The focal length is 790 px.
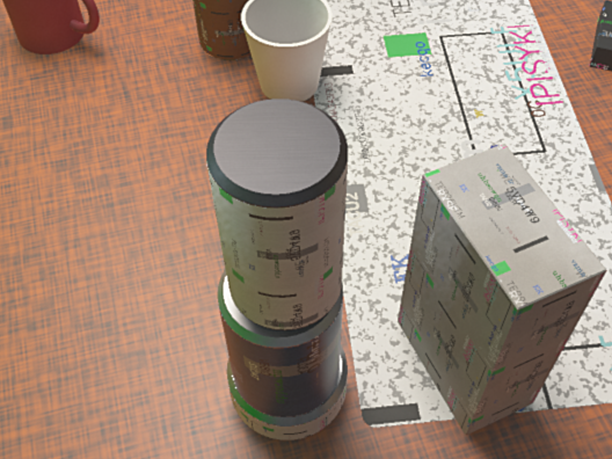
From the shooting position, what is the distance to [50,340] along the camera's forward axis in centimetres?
60.6

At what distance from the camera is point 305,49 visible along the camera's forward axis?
68.3cm

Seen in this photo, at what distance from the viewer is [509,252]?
0.431 metres

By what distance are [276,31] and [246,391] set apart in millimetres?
374

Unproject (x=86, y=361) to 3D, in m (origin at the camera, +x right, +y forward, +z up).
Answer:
(-0.165, 0.596, -0.099)

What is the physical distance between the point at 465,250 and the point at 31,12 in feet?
1.670

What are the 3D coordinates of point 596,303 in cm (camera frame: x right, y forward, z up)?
(22.8, 61.9, -5.8)

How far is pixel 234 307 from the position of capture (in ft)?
1.490

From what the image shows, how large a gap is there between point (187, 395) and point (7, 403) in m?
0.130

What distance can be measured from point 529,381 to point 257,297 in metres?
0.214

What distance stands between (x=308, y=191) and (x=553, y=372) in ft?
1.057

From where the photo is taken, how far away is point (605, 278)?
63.2 cm

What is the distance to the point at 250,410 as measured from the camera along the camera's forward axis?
53.6cm

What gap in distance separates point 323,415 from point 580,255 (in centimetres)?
20.8

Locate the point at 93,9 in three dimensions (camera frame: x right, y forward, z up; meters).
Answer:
(-0.200, 0.745, 0.206)

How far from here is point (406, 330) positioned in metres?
0.598

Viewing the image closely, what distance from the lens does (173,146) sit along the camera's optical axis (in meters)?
0.719

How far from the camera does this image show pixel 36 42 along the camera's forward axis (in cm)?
77.8
